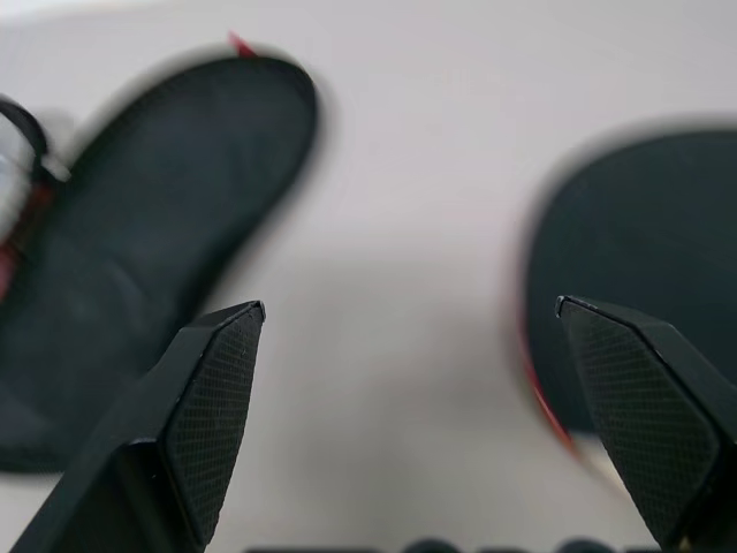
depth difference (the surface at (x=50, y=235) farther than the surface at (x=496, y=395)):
91 millimetres
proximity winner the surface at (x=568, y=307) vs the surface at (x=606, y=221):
the surface at (x=568, y=307)
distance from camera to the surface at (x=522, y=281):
181 millimetres
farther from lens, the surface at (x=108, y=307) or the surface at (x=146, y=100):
the surface at (x=146, y=100)
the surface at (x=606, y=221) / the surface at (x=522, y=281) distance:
44 millimetres
